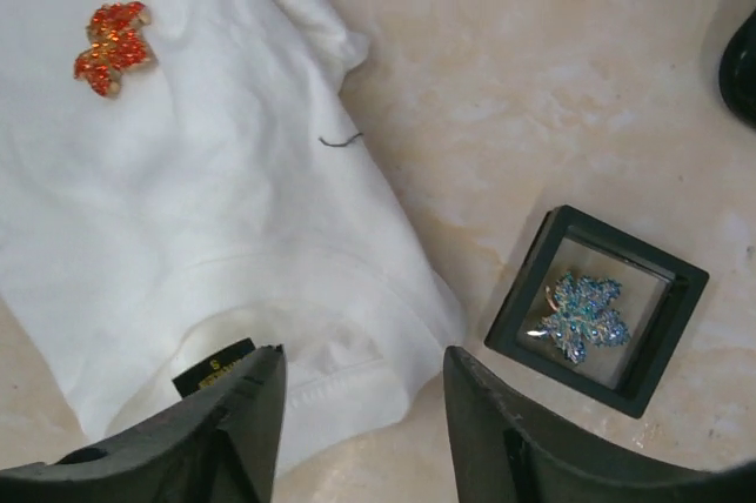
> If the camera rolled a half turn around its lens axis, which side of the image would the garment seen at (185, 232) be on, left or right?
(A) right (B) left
A
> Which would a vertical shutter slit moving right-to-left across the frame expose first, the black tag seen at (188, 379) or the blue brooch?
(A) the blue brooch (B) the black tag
A
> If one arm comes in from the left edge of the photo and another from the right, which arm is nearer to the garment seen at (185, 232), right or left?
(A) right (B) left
B
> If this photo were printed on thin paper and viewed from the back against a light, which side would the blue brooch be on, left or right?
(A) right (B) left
B
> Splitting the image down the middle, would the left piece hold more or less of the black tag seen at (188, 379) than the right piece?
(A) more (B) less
A
